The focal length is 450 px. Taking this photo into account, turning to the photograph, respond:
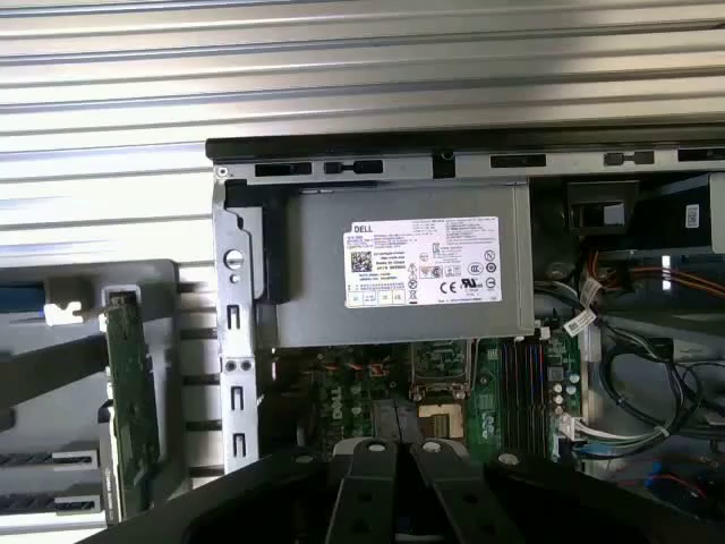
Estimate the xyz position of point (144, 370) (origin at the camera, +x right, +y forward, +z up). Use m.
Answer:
(-0.169, 0.343, -0.072)

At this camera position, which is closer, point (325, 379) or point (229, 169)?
point (229, 169)

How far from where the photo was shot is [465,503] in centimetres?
8.6

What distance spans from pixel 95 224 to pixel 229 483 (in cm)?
35.5

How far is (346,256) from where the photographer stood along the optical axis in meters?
0.222

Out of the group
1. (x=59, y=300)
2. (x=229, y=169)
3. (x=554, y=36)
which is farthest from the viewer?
(x=554, y=36)

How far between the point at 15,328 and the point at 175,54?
264 mm

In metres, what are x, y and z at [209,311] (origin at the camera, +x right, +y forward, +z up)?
(-0.130, 0.377, -0.029)

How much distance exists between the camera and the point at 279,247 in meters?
0.215

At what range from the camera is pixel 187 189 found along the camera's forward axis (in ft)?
1.229

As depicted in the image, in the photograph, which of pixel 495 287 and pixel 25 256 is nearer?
pixel 495 287

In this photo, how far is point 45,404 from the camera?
37.0cm

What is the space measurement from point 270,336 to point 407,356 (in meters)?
0.169

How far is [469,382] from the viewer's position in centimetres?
36.0

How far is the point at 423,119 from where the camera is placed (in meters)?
0.373

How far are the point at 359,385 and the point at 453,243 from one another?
180 millimetres

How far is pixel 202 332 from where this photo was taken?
1.238 ft

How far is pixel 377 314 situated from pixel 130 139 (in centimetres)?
28.6

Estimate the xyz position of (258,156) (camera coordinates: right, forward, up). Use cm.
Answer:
(-4.9, 21.0, 5.6)

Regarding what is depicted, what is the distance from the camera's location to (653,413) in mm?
375

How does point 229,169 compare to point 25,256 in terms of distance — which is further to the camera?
point 25,256

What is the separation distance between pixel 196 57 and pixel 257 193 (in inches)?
9.24

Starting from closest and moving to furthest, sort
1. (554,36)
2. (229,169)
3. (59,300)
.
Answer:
(229,169) → (59,300) → (554,36)
